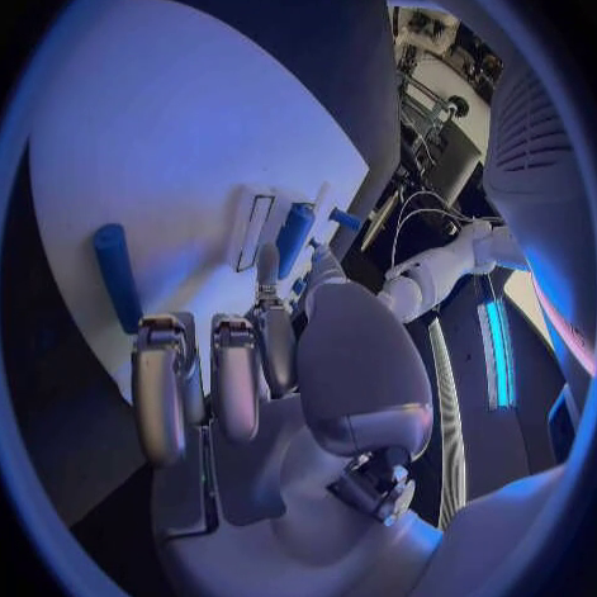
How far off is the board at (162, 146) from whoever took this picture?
0.047m.
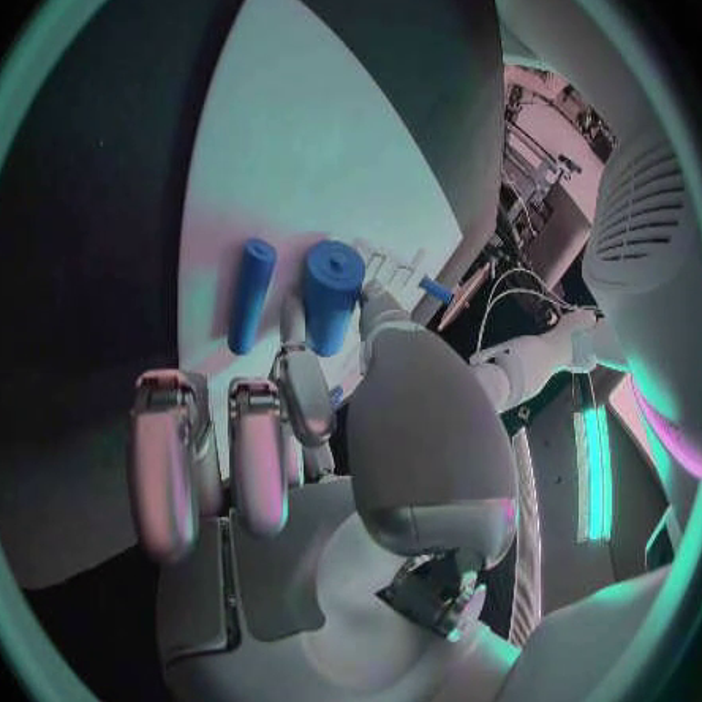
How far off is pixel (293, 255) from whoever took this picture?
0.108m.
